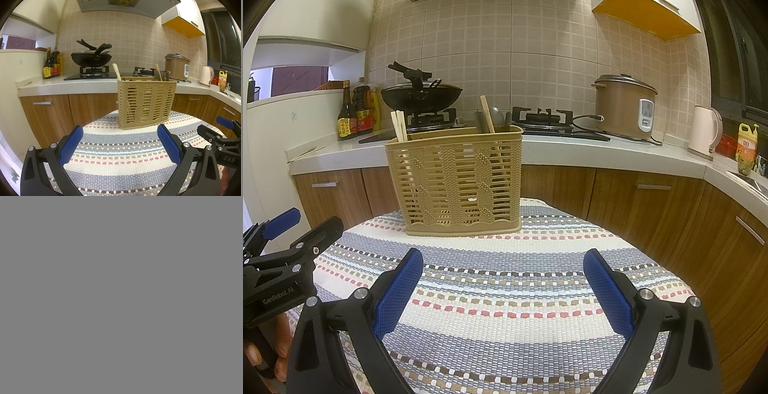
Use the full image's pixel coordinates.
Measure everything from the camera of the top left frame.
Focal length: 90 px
**Question:** Kindly provide the distance between the point at (156, 174) and the point at (139, 38). Give it in cm. Round it.
**Answer:** Around 111 centimeters

**Question:** How far from the camera would you say the point at (98, 81) is (cm)? Round it.
**Answer:** Around 38 centimeters

**Question:** Next, the distance between the kitchen counter at (75, 86) and the black wok at (91, 58). Give it in cm. Round it.
**Answer:** Around 24 centimeters

**Question:** How far into the scene is the black wok at (91, 58), counting from the camera (cm)? Round it.
**Answer:** Around 51 centimeters

